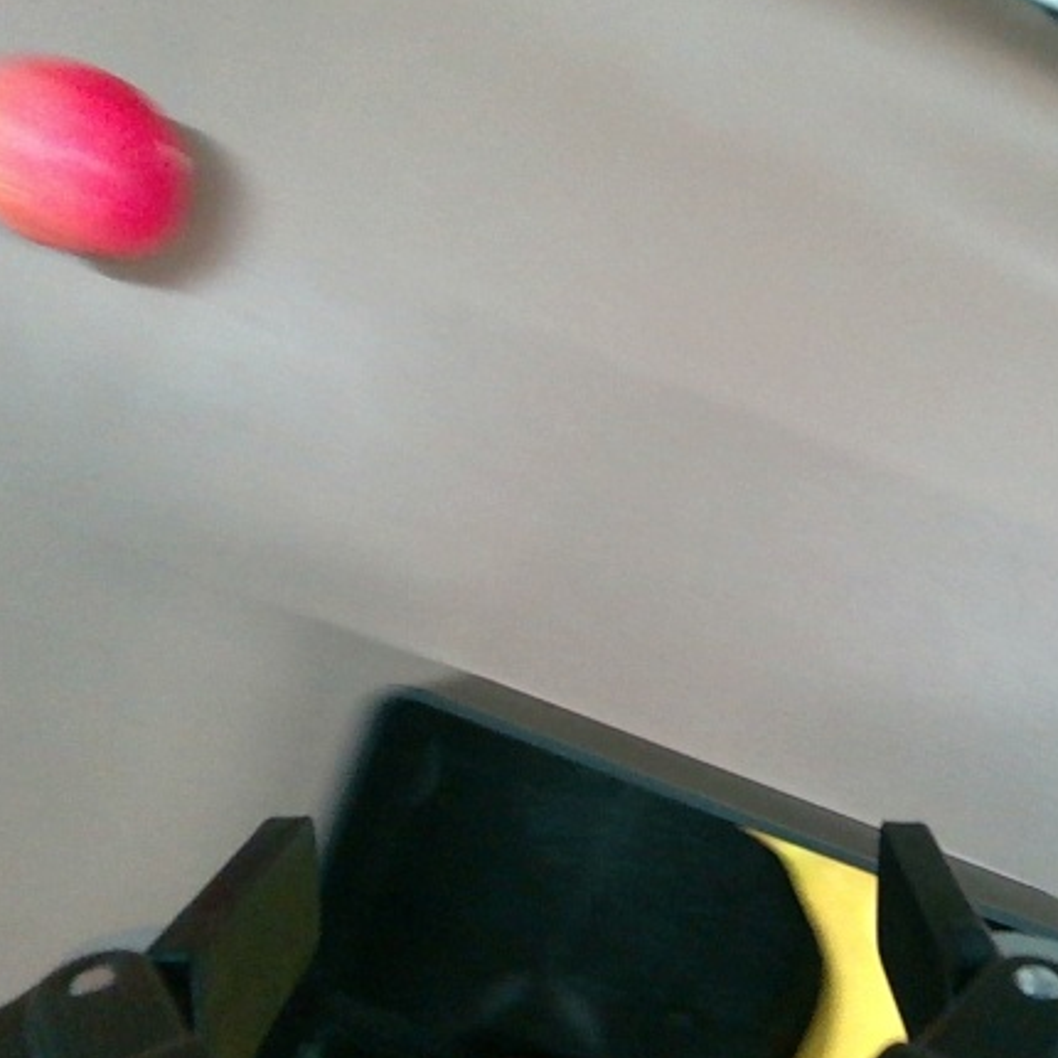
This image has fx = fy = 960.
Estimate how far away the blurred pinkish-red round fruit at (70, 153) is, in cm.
37.6
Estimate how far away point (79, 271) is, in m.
0.42
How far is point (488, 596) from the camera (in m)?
0.42
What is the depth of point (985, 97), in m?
0.43
